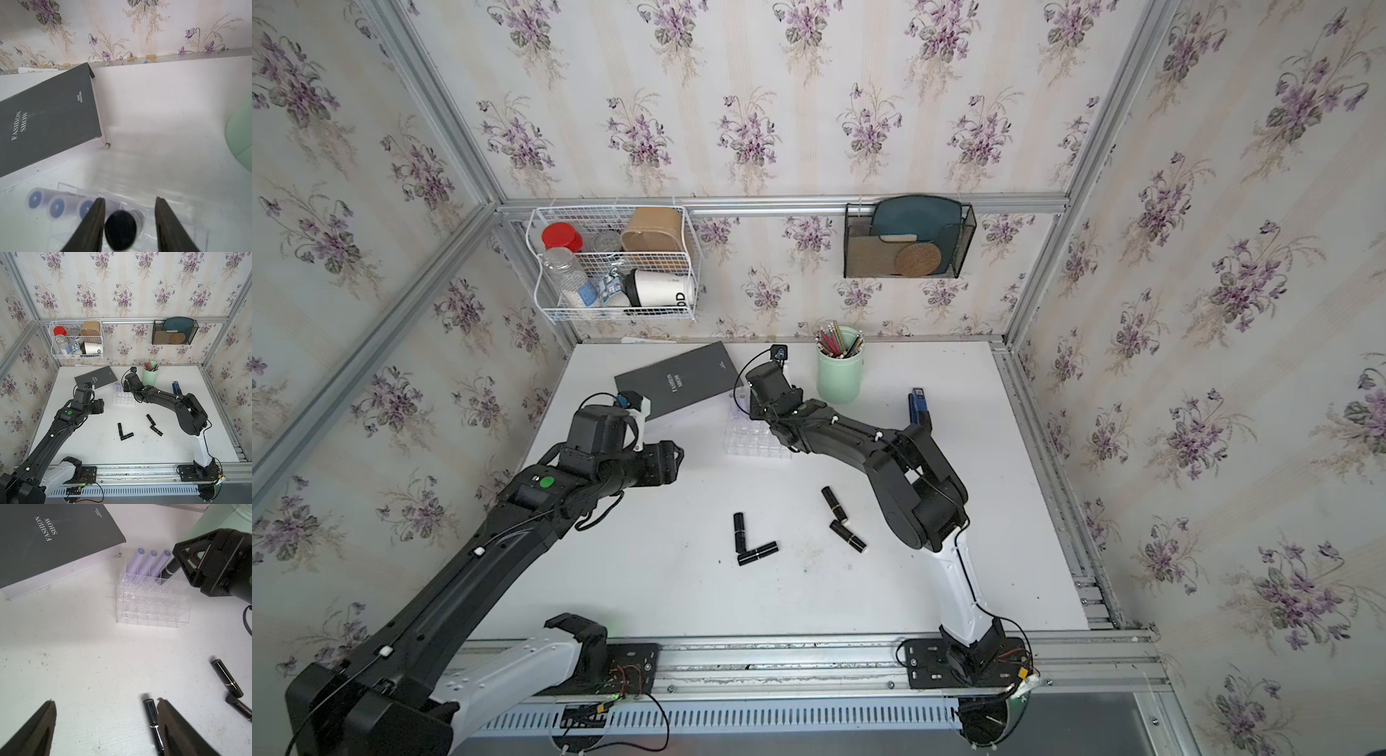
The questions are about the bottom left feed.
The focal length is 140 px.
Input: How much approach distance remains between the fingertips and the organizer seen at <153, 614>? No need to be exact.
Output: 24 cm
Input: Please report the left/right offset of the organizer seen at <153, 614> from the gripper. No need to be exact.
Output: 10 cm right
